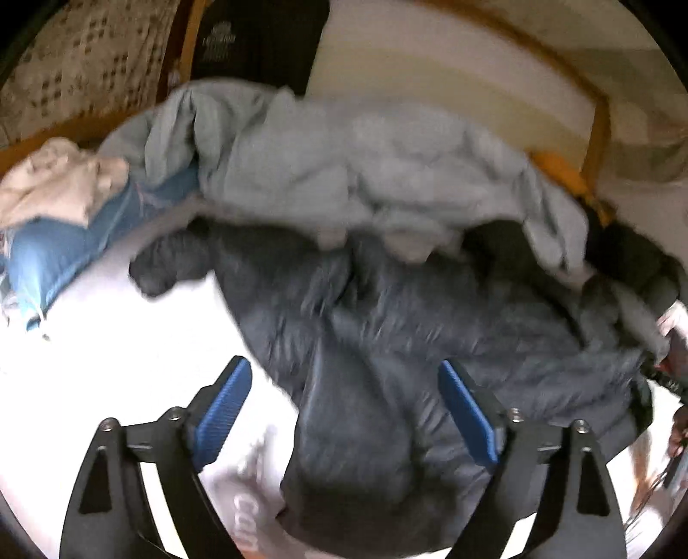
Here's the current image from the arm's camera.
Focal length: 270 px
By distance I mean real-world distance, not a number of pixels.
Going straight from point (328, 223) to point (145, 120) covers 20.6 inches.
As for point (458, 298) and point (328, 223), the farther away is point (328, 223).
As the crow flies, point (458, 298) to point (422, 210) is 11.0 inches.
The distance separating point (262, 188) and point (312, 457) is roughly 19.5 inches.
